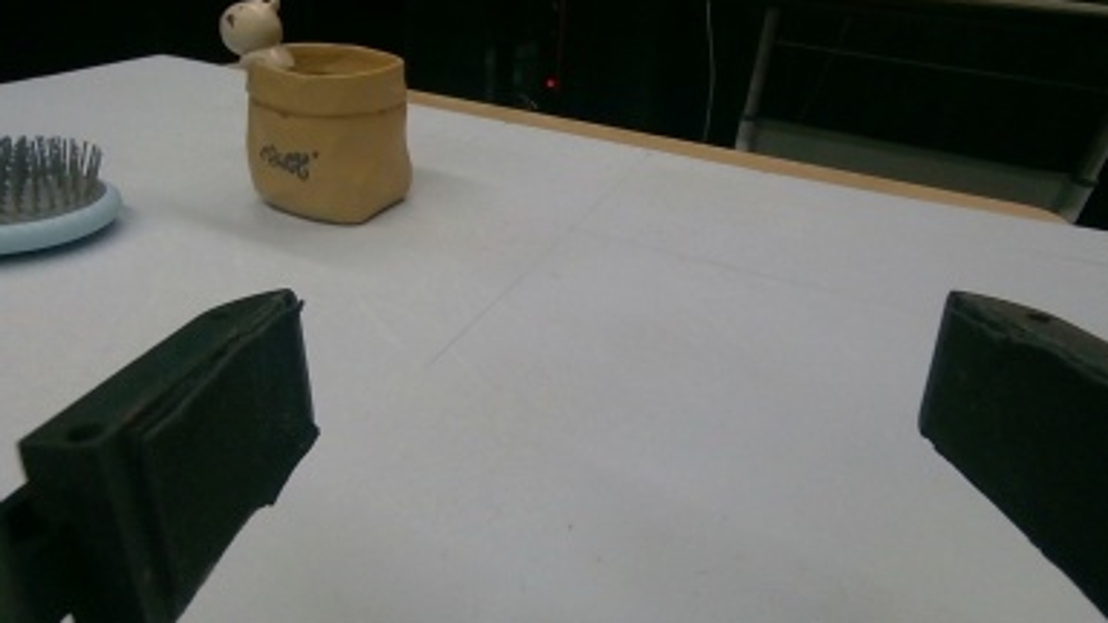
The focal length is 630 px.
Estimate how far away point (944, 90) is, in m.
1.51
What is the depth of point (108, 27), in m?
1.21
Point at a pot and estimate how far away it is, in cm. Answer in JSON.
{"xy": [330, 128], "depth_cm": 30.0}
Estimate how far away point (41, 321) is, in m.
0.24
